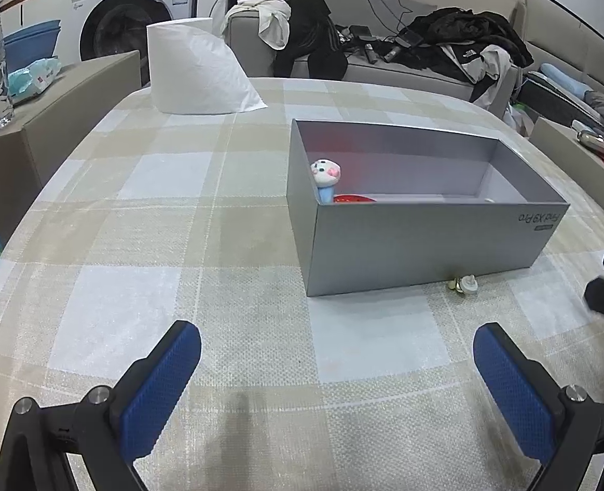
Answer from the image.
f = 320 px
Prompt: What's the distance to the point at 502,60 from the camera position? Roughly is fine. Say it as you would aloud.
Response: One hundred four centimetres

Prompt: Give me the range from the camera to the point at 376,333. Roughly is fine. Say it as you would aloud.
Response: Sixteen centimetres

Prompt: Not the pixel distance, the real one: how far is the point at 460,66 from the point at 521,288? Roughly is fine. Say it as you would aloud.
Response: One hundred thirty-nine centimetres

